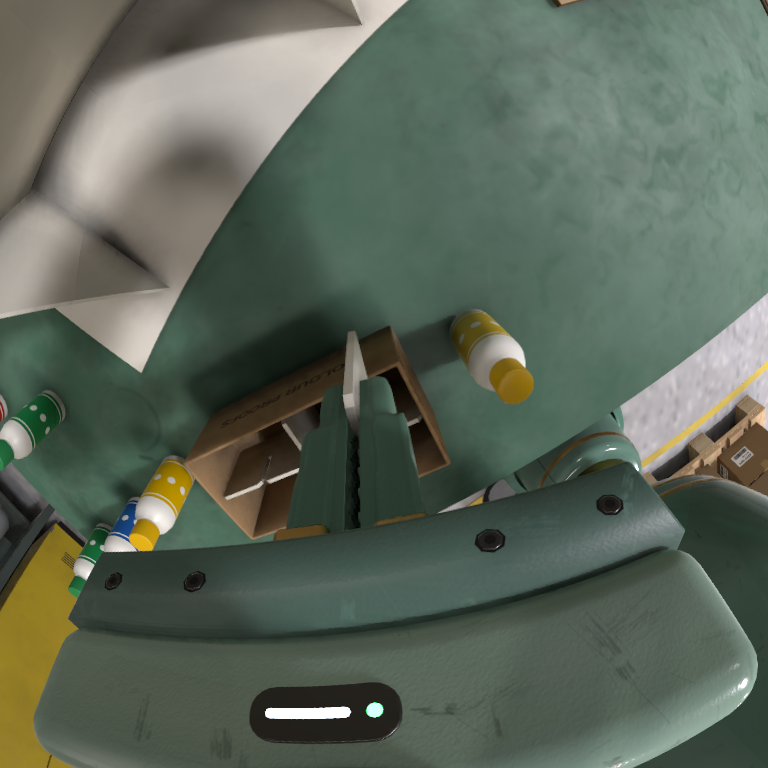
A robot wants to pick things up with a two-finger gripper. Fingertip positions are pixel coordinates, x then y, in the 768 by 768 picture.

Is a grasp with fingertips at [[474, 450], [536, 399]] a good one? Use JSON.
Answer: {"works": false, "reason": "misses"}

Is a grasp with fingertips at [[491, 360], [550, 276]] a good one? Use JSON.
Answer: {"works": false, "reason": "finger_hits_object"}

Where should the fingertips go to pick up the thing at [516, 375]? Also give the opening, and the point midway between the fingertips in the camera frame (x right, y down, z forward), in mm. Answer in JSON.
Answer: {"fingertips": [[461, 389], [530, 334]], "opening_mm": 57, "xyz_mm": [72, -14, 250]}

